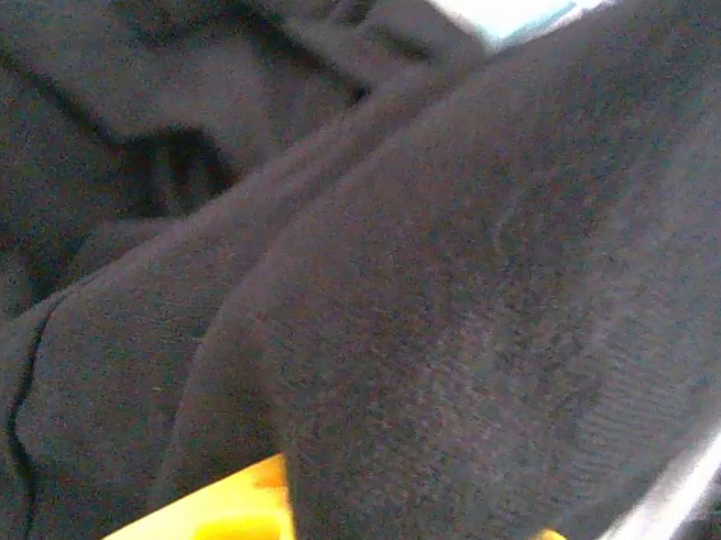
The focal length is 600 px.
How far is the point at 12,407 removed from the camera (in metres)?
0.14

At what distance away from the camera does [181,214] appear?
25.3cm

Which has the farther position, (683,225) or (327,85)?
(327,85)

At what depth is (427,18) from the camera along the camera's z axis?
39.8 cm

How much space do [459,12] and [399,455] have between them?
48.5 cm

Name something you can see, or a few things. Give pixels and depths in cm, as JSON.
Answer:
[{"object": "black cloth", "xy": [481, 287], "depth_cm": 6.8}]

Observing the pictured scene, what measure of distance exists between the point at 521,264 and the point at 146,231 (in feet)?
0.65

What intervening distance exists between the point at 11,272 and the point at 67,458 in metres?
0.10

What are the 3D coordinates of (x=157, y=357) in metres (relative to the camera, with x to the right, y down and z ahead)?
(-0.047, 0.020, 0.136)

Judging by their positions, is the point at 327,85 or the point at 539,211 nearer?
the point at 539,211

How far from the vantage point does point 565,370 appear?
6.4 cm

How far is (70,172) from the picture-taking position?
0.744ft

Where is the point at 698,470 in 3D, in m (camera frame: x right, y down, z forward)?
(0.254, 0.151, 0.465)

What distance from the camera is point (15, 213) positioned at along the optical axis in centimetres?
21.2

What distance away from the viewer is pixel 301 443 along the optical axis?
6.9 cm

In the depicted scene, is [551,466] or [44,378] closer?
[551,466]

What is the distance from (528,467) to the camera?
0.06m

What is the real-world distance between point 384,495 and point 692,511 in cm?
47.0
